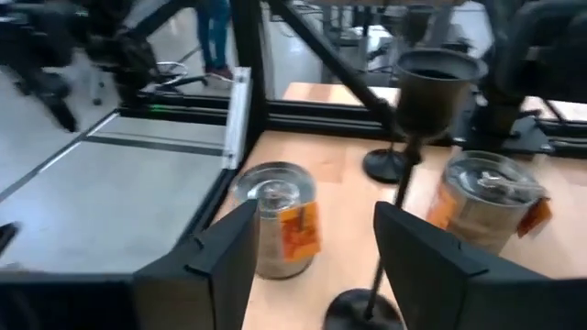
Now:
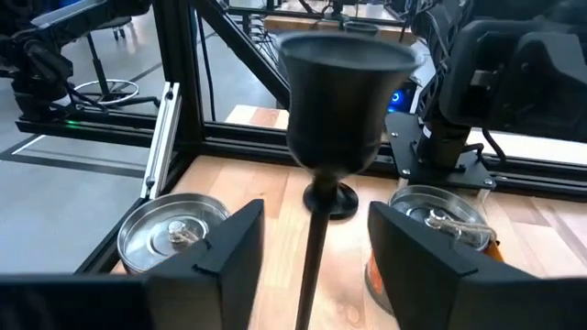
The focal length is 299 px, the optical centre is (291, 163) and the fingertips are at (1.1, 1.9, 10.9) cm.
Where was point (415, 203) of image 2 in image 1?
[469, 166]
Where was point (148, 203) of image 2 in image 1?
[247, 170]
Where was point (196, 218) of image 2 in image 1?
[284, 181]
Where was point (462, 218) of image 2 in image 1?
[514, 178]
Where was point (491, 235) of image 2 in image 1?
[542, 192]
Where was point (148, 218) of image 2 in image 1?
[248, 181]
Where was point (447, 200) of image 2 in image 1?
[499, 163]
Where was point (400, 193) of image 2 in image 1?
[455, 159]
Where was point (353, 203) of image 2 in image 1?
[404, 168]
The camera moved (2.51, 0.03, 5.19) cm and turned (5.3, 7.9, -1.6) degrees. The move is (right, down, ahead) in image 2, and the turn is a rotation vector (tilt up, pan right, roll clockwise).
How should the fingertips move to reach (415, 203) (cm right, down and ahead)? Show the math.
In image 1: (469, 166)
Lens distortion: small
With the camera's turn undone = (469, 166) rotated by (-5.3, -7.9, 1.6) degrees = (417, 197)
Shift in y = 197 - 203 = -6 px, too small to triangulate
Depth ≈ 24.1 cm
Right of the camera = (x - centre x) · depth / focal length = (415 - 291) · 24.1 / 299 = 10.0 cm
Down from the camera = (y - centre y) · depth / focal length = (203 - 163) · 24.1 / 299 = 3.2 cm
Offset = (right, down, depth) - fingertips = (10.0, 3.2, 24.1) - (1.1, 1.9, 10.9) = (8.9, 1.3, 13.2) cm
Between the fingers? no
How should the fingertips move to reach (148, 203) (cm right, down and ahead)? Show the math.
In image 1: (247, 170)
Lens distortion: small
With the camera's turn undone = (247, 170) rotated by (-5.3, -7.9, 1.6) degrees = (203, 197)
Shift in x = 203 - 148 = 55 px
Pixels from centre = 203 - 291 = -88 px
Depth = (focal length · move right - pixels from centre · move ahead) / shift = (299 · 2.51 - (-88) · 5.19) / 55 = (750.49 - (-456.72)) / 55 = 1207.21 / 55 = 21.9 cm
Right of the camera ≈ -10.7 cm
Down from the camera ≈ 3.0 cm
Offset = (right, down, depth) - fingertips = (-10.7, 3.0, 21.9) - (1.1, 1.9, 10.9) = (-11.8, 1.1, 11.0) cm
Between the fingers? no
